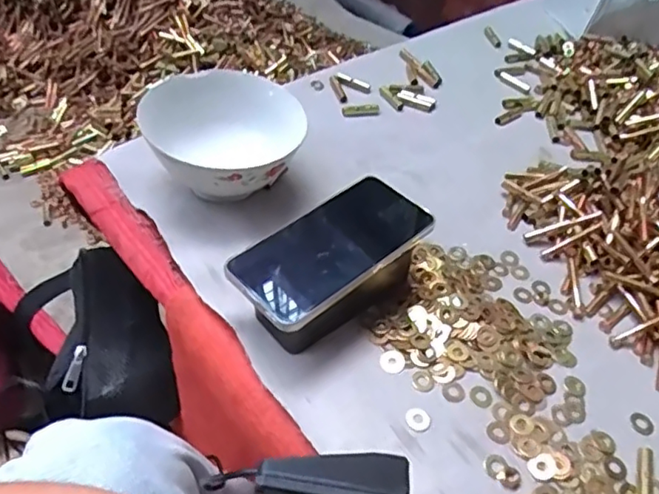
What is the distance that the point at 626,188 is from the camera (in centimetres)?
57.0

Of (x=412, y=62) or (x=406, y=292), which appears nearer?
(x=406, y=292)

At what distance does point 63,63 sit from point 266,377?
2.722 feet

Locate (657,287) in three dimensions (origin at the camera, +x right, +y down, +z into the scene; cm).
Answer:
(27.8, 3.4, 50.2)

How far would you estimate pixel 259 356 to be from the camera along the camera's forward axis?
43.8 centimetres

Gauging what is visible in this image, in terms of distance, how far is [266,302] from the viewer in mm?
421

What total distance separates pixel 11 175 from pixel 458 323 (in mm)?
711

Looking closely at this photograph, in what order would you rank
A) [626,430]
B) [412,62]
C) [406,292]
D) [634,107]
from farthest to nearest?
[412,62] → [634,107] → [406,292] → [626,430]

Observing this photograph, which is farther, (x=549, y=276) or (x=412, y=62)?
(x=412, y=62)

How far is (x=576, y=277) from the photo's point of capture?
530 mm

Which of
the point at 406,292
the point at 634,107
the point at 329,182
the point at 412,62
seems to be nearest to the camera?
the point at 406,292

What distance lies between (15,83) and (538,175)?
86.7 cm

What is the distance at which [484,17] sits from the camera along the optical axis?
890mm

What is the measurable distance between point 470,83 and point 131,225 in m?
0.459

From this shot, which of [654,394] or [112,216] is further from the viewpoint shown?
[112,216]

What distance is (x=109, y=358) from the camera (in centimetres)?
57.7

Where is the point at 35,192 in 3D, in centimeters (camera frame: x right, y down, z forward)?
(-41.6, -7.7, 84.0)

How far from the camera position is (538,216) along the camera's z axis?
58.4 centimetres

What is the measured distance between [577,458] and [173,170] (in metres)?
0.387

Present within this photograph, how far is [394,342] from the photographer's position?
46.4 cm

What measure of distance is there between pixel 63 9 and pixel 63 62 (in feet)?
0.300

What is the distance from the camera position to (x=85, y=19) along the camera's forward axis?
1.015 metres

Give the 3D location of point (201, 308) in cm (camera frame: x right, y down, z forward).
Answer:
(-10.1, 4.9, 46.9)
